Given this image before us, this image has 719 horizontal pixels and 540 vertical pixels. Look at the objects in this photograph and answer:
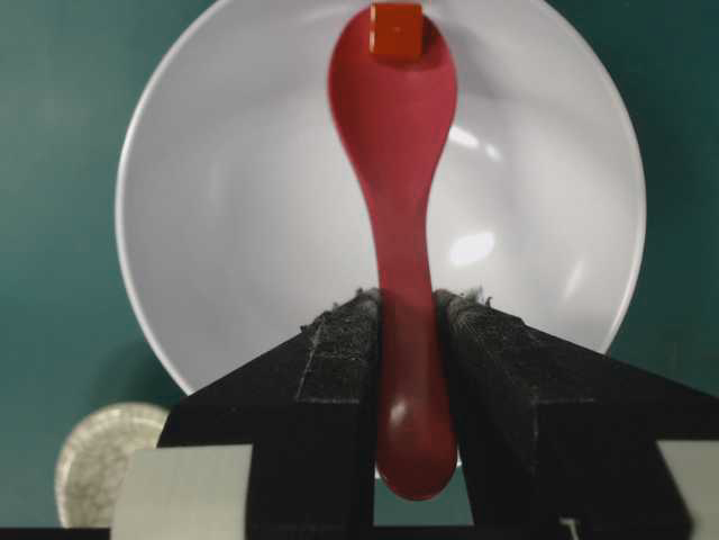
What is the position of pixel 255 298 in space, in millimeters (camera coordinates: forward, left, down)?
(249, 34, 6)

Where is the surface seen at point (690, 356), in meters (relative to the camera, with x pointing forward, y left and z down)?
(0.273, -0.126, 0.028)

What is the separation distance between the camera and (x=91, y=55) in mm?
275

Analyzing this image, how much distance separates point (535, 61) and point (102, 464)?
8.26 inches

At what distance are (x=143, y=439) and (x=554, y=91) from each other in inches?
7.50

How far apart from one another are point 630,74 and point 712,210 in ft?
0.190

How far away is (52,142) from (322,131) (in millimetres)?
107

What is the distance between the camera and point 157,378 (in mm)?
288

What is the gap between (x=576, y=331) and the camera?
8.53 inches

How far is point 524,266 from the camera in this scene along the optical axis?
0.244m

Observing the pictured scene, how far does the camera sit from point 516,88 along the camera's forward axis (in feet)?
0.757

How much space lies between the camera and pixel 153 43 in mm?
273

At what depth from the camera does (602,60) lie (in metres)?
0.263

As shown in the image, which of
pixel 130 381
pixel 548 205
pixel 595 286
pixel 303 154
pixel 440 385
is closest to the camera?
pixel 440 385

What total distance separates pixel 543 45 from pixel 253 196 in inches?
4.22

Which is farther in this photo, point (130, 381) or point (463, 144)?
point (130, 381)

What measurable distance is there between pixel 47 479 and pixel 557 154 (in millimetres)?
233

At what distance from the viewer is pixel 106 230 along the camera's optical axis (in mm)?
282

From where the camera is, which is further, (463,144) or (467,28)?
(463,144)

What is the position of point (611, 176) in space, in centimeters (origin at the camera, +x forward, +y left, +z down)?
(21.1, -7.5, -3.0)

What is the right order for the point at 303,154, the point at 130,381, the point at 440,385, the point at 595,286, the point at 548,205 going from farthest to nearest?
1. the point at 130,381
2. the point at 303,154
3. the point at 548,205
4. the point at 595,286
5. the point at 440,385

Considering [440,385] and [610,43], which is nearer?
[440,385]

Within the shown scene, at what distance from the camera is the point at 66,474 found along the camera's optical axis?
266 millimetres
